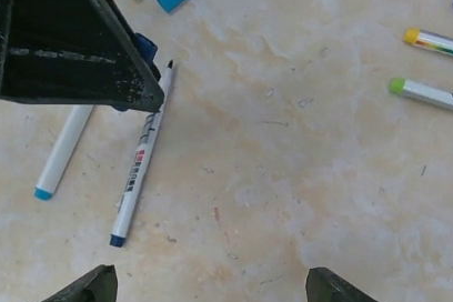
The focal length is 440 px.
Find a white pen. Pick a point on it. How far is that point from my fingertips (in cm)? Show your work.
Where the fingertips would meet: at (213, 273), depth ≈ 14.9 cm
White pen: at (149, 136), depth ≈ 30.0 cm
Forward = object depth − fingertip depth = 30.0 − 14.9 = 15.1 cm
Right of the fingertips ≈ -4.8 cm
Down from the fingertips ≈ -7.4 cm
Distance = √(forward² + right² + down²) = √(15.1² + (-4.8)² + (-7.4)²) = 17.5 cm
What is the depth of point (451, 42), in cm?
28.4
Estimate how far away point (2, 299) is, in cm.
30.6
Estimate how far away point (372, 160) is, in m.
0.292
